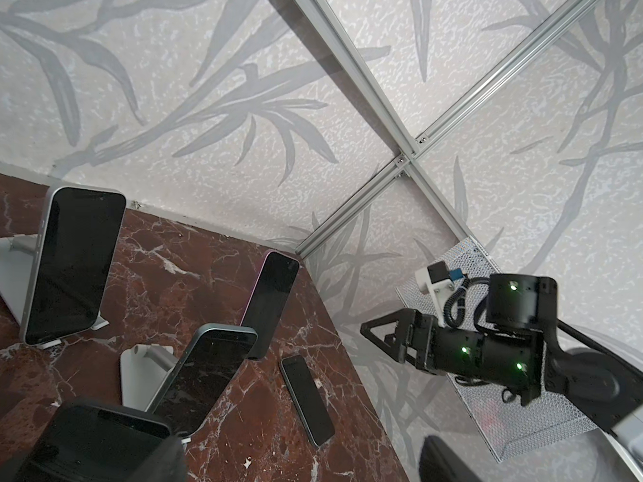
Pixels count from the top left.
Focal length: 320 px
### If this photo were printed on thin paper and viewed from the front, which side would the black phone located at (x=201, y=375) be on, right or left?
Left.

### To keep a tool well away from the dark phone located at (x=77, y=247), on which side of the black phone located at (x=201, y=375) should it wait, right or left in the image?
Right.

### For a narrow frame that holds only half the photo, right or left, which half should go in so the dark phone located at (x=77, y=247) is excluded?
Right.

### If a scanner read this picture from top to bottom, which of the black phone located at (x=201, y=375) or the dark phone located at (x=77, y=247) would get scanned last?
The black phone.

